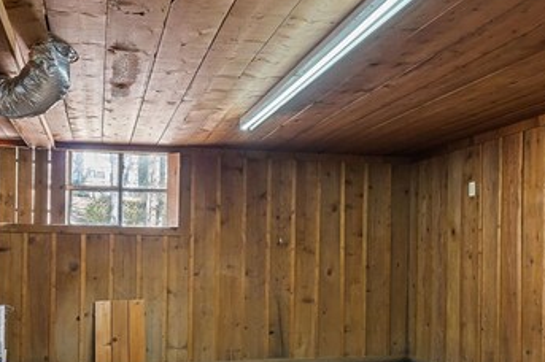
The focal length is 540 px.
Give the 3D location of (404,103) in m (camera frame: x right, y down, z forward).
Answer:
(0.92, -0.53, 4.01)

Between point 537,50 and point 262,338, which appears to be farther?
point 262,338

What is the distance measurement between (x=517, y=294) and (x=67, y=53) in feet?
13.0

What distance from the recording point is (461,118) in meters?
4.50

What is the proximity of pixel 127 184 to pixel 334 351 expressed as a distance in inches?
111

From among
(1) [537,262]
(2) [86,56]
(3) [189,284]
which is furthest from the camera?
(3) [189,284]

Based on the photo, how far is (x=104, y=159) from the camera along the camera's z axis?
5446 millimetres

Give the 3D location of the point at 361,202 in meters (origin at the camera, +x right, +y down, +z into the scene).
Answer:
(0.95, 0.25, 6.01)

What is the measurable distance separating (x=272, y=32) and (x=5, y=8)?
1206 mm

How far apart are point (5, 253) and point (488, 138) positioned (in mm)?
4581

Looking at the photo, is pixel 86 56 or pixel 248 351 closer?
pixel 86 56

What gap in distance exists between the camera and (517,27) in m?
2.69

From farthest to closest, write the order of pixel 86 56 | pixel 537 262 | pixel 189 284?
pixel 189 284
pixel 537 262
pixel 86 56

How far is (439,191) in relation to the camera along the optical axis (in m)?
5.74

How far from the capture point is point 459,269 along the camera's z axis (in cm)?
535

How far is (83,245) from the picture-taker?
5.07m

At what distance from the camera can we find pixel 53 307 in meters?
4.94

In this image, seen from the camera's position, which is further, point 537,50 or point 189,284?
point 189,284

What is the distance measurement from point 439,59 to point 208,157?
294 centimetres

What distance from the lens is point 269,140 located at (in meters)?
5.26

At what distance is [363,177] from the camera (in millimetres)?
6038

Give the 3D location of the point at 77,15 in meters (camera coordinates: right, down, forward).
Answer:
(-0.87, -0.73, 2.39)

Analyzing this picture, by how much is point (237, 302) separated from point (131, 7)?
375 cm
